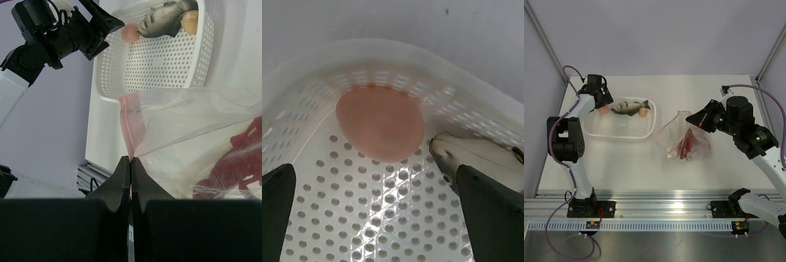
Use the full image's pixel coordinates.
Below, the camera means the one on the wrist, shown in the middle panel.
Could you estimate how far the white basket at x=389, y=52 is from the camera?
a: 19.3 cm
b: 11.8 cm
c: 31.5 cm
-> a
depth of pixel x=523, y=17
a: 10.4 cm
b: 22.8 cm
-> b
distance from camera to pixel x=331, y=242?
a: 23.2 cm
b: 15.9 cm
c: 11.0 cm
-> a
